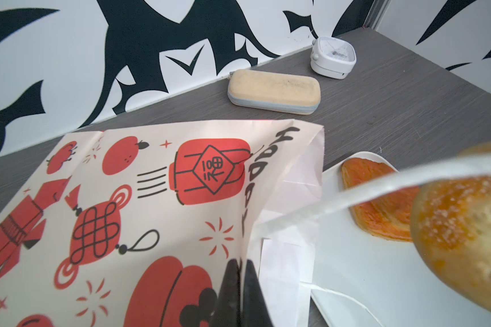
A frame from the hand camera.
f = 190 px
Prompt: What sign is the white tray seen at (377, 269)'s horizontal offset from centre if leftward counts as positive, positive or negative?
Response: Negative.

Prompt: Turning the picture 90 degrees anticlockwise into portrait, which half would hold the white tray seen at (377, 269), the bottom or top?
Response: Top.

